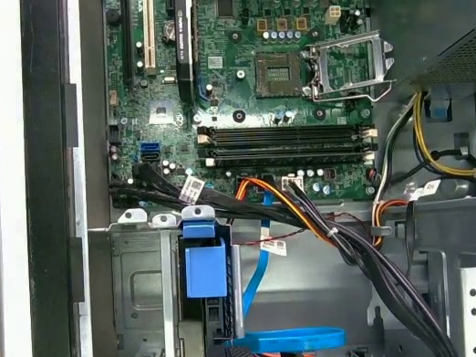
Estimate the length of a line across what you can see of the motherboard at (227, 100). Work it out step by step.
True size ~ 24.5 cm
Edge pixels: (108, 100), (372, 100)
Apparent size = 372 - 108 = 264 px
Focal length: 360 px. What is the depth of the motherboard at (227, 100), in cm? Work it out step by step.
Distance = focal length * true size / apparent size = 360 * 24.5 / 264 = 33.4 cm
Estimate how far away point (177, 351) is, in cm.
19.4
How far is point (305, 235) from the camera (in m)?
0.351
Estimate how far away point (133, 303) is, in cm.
34.0
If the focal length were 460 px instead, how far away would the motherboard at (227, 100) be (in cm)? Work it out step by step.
Distance = focal length * true size / apparent size = 460 * 24.5 / 264 = 42.7 cm
